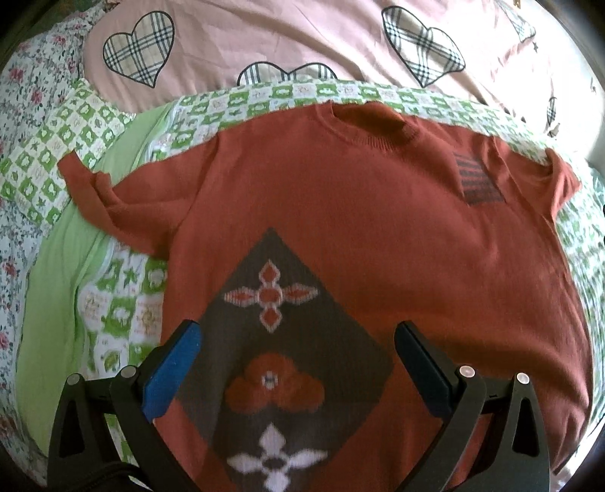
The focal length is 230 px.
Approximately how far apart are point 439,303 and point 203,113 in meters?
0.452

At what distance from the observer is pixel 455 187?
0.754 ft

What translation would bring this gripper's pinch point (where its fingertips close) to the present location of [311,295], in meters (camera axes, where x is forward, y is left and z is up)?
(0.048, -0.011, 0.003)

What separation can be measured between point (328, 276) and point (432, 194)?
0.159m

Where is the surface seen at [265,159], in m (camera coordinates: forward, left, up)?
(0.259, 0.038, 0.112)

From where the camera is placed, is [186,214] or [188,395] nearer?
[188,395]

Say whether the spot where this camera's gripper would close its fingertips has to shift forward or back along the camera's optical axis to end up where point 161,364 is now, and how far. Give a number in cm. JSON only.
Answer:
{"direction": "back", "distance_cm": 6.1}

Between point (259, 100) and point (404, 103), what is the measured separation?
264 mm

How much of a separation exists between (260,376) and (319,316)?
6.1cm

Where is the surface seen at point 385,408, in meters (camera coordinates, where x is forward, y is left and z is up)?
(0.125, -0.060, -0.105)

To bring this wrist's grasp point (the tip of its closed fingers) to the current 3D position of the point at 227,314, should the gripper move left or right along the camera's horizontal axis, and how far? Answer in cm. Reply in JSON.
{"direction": "left", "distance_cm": 5.5}

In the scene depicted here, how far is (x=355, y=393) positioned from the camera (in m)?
0.134

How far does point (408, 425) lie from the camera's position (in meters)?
0.116

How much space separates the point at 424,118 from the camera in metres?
0.289

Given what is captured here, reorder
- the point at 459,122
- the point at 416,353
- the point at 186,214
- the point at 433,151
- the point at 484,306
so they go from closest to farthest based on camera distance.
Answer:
the point at 416,353 < the point at 484,306 < the point at 186,214 < the point at 433,151 < the point at 459,122

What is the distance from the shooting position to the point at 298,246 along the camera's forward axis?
0.200 metres

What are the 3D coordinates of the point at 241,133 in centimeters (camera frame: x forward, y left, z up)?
(28.7, 7.9, 16.8)

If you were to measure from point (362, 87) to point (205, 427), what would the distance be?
527 millimetres

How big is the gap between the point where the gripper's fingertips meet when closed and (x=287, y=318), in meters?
0.041

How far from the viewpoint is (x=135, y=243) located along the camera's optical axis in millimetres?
214

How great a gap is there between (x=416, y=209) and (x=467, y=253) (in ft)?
0.234

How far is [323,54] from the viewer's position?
1.057 feet

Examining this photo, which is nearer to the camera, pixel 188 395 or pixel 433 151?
pixel 188 395

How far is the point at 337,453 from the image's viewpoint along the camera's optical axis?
0.110 meters

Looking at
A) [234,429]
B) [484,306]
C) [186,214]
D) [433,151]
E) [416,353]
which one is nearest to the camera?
[416,353]

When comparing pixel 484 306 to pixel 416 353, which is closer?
pixel 416 353

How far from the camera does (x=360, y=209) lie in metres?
0.216
